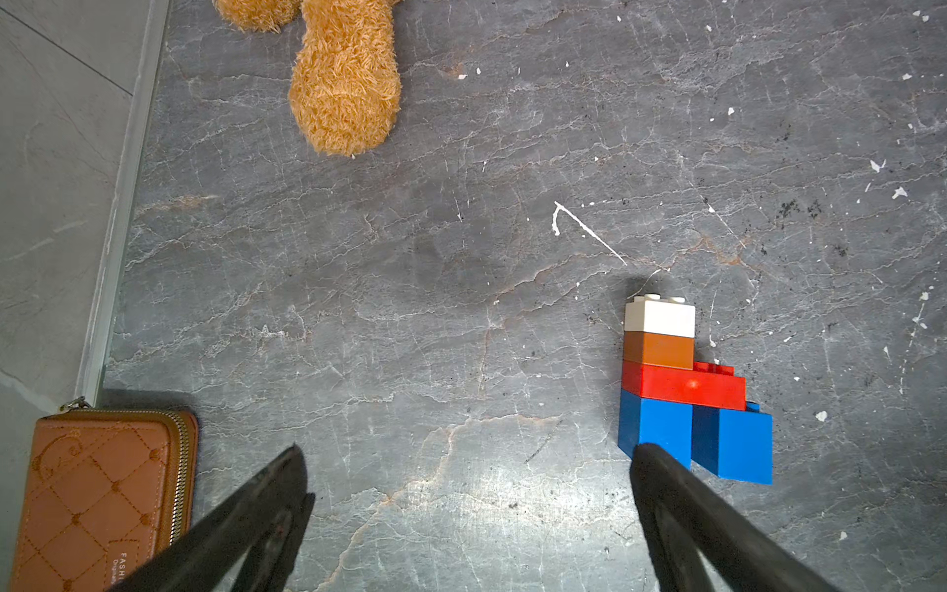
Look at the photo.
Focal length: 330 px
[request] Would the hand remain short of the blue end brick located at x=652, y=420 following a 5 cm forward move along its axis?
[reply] Yep
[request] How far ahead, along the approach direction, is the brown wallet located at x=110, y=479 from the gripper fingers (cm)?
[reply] 7.8 cm
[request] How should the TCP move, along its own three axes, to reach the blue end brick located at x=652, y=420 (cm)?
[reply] 11.2 cm to the right; 7.6 cm down; 8.5 cm forward
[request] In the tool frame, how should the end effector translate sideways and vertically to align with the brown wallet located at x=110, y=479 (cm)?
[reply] 23.9 cm to the left; 11.9 cm down
